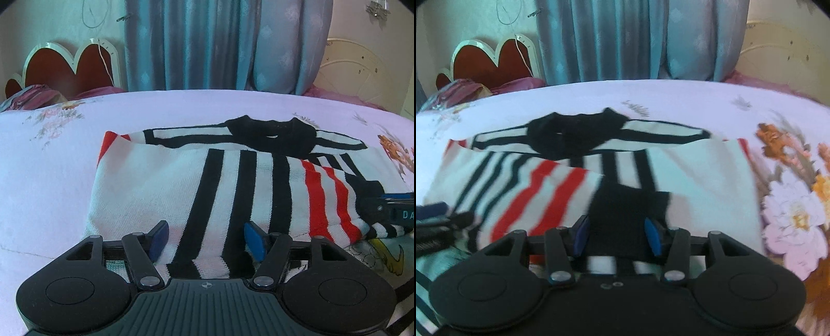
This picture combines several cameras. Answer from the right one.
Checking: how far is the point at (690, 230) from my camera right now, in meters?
Roughly 0.151 m.
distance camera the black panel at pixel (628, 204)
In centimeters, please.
Depth: 16.8 cm.
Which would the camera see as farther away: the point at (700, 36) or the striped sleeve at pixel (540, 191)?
The more distant is the point at (700, 36).
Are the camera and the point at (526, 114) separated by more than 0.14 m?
yes
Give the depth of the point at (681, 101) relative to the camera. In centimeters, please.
The depth is 32.1 cm.
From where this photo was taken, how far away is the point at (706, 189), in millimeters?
Around 178 mm.
